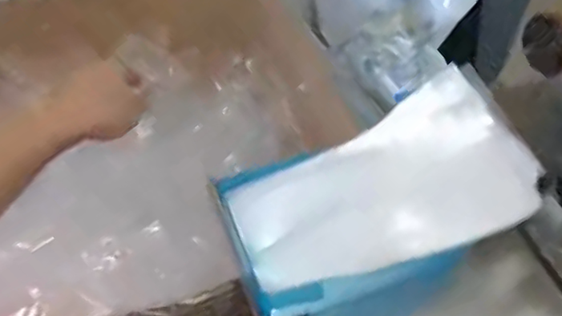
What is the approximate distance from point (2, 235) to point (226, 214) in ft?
1.418

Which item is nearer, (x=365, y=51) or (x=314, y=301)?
(x=314, y=301)

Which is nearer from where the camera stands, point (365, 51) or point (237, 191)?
point (237, 191)

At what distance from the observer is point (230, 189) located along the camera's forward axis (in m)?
0.521

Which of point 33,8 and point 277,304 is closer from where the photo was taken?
point 277,304

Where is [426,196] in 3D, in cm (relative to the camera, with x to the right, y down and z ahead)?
(12.8, 3.3, 50.9)

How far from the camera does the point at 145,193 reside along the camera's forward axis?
0.867 meters

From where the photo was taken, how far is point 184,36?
1.014 meters

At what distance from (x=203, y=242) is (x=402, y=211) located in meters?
0.428

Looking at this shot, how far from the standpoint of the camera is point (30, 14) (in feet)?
2.856

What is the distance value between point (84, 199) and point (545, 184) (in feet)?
2.018

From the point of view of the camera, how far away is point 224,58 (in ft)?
3.364

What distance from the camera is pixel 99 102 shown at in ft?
1.682

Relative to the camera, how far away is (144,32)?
38.14 inches

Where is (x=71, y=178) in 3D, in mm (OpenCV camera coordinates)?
(-289, 29, 839)

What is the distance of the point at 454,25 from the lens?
152.4 cm

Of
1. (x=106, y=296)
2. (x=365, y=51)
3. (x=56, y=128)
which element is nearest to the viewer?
(x=56, y=128)

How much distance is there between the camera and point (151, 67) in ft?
3.255

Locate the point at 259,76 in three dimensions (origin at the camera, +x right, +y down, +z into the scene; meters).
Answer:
(-0.038, -0.148, 1.103)

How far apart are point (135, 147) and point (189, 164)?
79 mm

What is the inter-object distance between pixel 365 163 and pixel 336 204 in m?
0.044

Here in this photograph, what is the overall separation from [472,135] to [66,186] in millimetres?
572

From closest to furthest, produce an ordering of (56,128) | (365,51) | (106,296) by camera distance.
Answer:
(56,128)
(106,296)
(365,51)
